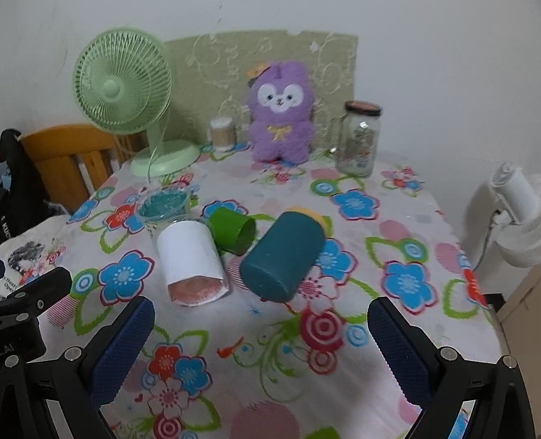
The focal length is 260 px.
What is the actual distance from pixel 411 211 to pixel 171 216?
0.38 m

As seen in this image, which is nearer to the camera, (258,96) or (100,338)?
(100,338)

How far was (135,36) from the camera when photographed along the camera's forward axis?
30.1 cm

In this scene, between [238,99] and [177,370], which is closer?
[177,370]

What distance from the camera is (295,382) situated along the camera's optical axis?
0.20 m

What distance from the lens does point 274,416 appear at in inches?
6.74

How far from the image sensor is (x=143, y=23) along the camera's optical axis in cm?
42.5

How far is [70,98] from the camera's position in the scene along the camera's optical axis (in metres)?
0.54

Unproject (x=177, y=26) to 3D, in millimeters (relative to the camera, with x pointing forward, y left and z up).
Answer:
(438, 212, 455)

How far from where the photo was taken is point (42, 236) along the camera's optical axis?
49.3 cm

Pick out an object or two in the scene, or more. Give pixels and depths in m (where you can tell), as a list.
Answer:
- small green cup [232,230]: 0.295 m
- dark teal cup [284,261]: 0.253 m
- white fan [528,221]
- white paper cup [193,263]: 0.232 m
- clear plastic cup [164,203]

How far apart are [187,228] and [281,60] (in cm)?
44.1

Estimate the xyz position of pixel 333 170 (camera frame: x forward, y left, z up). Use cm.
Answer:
(50.8, -13.1, 10.2)

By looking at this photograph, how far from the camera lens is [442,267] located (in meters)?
0.29

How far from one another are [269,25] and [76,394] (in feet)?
2.02

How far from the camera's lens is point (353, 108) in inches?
16.13

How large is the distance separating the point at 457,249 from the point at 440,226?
5.5 cm

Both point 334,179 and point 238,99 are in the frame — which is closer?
point 334,179
